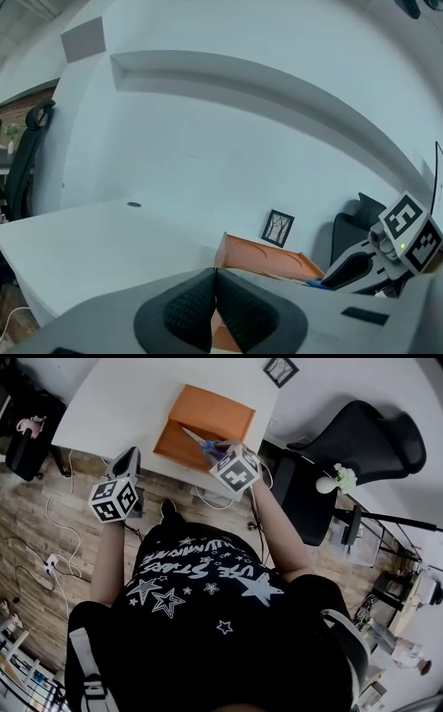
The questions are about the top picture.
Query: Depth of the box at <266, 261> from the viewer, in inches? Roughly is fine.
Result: The camera is 13 in from the box at <266, 261>.
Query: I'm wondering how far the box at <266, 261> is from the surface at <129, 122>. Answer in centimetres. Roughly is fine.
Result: About 100 cm apart.
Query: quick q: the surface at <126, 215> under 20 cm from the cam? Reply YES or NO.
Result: NO.
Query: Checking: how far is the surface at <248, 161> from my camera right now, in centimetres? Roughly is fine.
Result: About 76 cm.
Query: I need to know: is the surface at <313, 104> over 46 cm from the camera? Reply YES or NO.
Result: YES.
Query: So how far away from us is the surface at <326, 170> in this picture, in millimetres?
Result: Roughly 764 mm.
